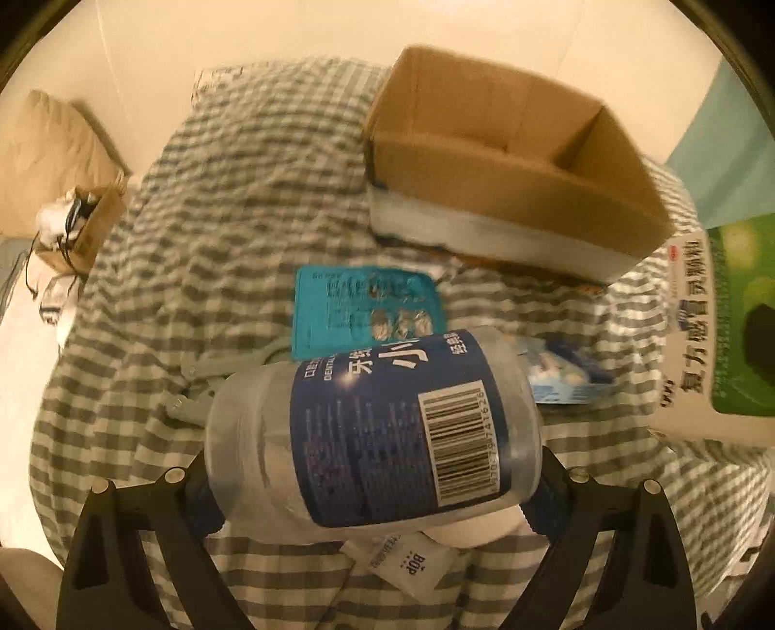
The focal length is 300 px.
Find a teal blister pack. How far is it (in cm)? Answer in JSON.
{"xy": [364, 310], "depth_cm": 18.4}
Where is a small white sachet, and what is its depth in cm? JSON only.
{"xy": [402, 567], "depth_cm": 10.4}
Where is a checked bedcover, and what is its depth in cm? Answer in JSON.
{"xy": [218, 233], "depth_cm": 20.5}
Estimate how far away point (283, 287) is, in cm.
18.7
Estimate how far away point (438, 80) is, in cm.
20.7
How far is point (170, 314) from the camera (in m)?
0.17
